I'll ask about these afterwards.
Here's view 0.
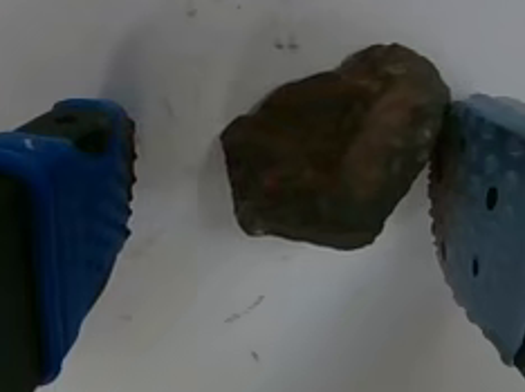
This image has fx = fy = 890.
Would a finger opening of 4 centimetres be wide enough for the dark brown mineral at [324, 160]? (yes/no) Yes
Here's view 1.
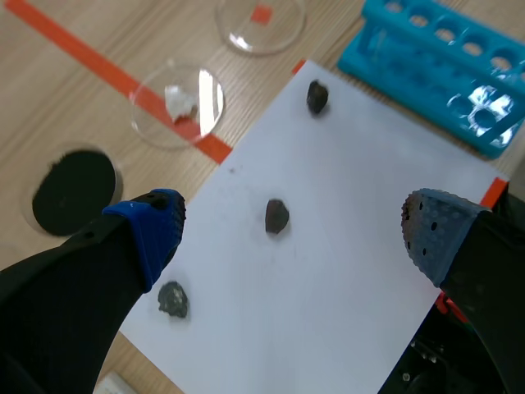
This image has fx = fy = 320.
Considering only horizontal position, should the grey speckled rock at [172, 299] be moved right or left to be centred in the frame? right
